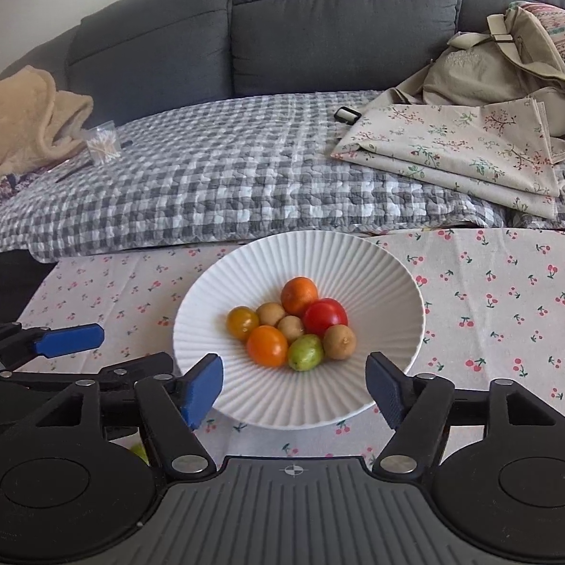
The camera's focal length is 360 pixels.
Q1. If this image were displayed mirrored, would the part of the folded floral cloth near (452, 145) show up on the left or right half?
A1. left

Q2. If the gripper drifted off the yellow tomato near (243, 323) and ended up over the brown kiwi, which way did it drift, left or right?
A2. right

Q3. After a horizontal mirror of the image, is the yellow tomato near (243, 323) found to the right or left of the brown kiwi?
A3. right

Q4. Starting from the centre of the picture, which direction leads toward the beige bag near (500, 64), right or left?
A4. right

